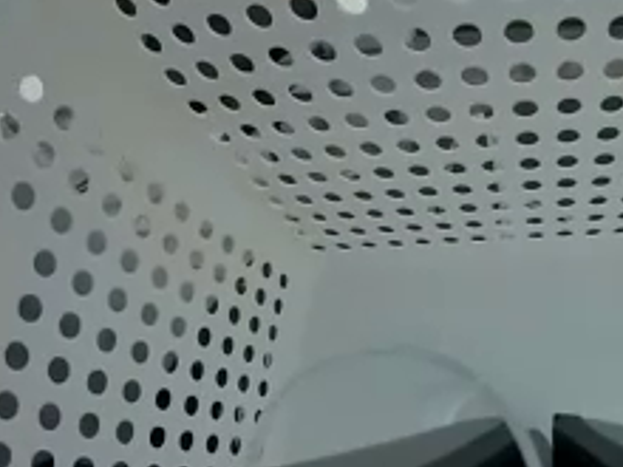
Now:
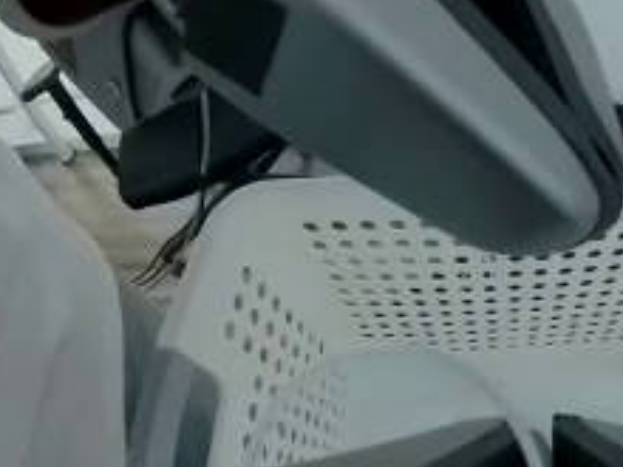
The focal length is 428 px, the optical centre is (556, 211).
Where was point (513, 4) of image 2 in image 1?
moved
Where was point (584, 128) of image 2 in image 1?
moved
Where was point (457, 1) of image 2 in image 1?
moved
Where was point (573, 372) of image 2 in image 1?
[603, 281]
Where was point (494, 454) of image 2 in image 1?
on the gripper
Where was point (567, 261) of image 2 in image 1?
[571, 55]
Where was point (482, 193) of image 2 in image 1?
moved
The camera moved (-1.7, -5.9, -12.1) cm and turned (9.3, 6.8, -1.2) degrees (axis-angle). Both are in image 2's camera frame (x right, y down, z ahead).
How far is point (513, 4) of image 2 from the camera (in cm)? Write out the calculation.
Match in image 1: it moved, so can't triangulate
Estimated depth: about 10.1 cm
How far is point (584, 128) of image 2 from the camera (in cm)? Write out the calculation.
Match in image 1: it moved, so can't triangulate
Estimated depth: about 9.3 cm
